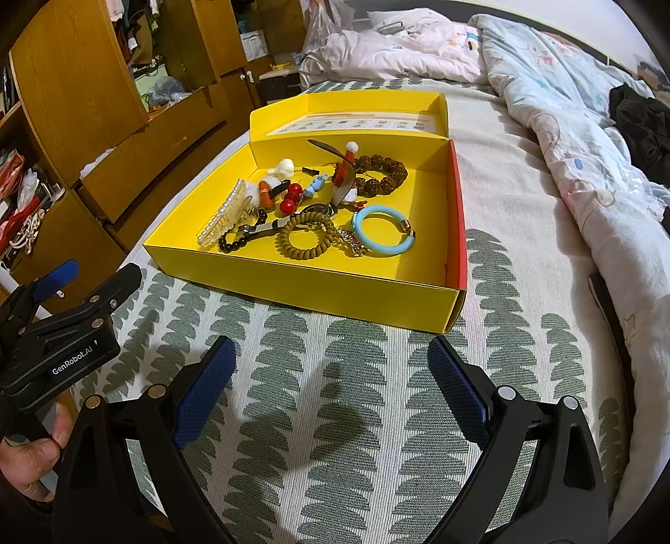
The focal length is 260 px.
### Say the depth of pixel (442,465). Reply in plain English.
In camera coordinates, pixel (442,465) has a depth of 5.0 inches.

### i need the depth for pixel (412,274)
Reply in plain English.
Along the camera's viewing axis, pixel (412,274) is 8.7 inches out.

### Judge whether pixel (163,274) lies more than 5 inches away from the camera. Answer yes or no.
Yes

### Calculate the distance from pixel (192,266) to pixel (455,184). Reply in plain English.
From pixel (192,266) to pixel (455,184) it is 10.8 inches.

